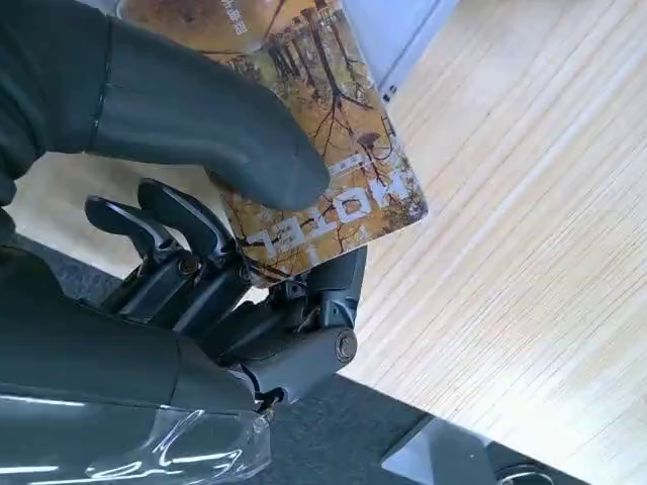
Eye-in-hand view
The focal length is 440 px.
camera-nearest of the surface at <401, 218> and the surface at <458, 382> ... The surface at <401, 218>
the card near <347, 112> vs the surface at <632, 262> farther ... The surface at <632, 262>
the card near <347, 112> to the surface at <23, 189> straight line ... 12.1 centimeters
